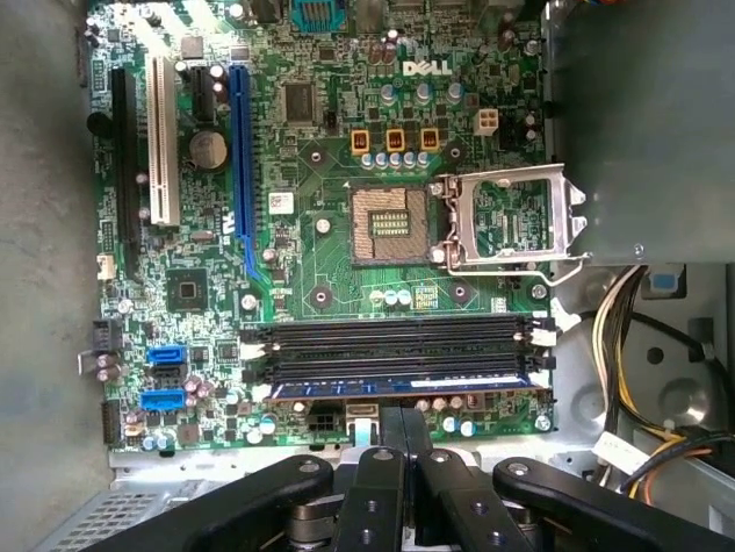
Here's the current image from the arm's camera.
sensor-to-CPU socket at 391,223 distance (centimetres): 24.6
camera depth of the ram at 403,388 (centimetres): 22.8
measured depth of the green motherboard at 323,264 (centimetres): 24.7
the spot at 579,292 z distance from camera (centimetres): 25.7
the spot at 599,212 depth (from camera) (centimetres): 21.1
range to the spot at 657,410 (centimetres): 26.1
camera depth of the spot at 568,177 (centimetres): 24.0
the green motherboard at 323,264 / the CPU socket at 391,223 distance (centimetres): 4.3
